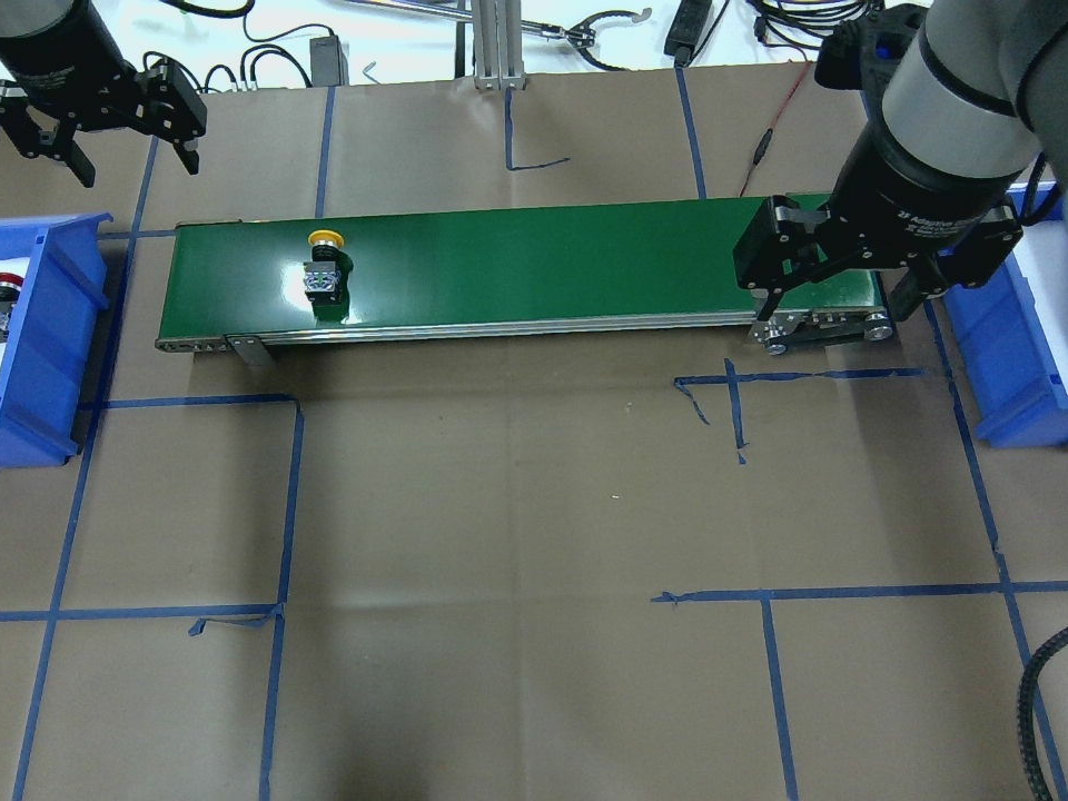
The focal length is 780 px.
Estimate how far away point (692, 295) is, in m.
0.84
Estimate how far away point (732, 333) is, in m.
0.89
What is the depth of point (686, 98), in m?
1.04
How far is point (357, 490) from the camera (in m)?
0.84
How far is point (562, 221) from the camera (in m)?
0.90
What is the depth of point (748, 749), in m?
0.72
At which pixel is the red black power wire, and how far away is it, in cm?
(762, 147), 100.4 cm
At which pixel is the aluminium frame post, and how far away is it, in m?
(497, 27), 0.978 m
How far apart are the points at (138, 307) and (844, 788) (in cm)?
92.1
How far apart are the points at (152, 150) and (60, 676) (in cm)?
68.0
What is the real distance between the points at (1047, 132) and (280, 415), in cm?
76.7
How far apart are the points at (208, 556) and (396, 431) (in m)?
0.24
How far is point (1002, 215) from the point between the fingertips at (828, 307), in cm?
11.9
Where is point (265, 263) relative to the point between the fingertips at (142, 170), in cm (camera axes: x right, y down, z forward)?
4.1, 4.2, 22.0
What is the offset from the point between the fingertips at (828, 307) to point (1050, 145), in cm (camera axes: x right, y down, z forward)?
-3.7, -2.4, -26.7
